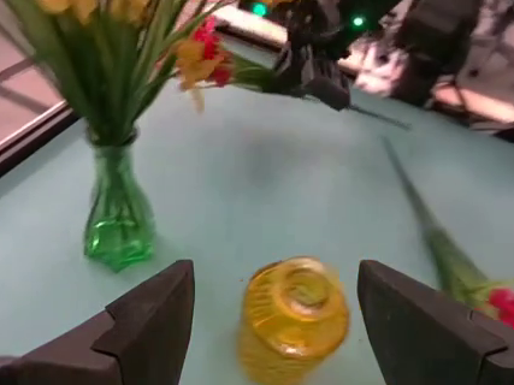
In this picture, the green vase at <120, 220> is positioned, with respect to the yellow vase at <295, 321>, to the left.
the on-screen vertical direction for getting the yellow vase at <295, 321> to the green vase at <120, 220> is up
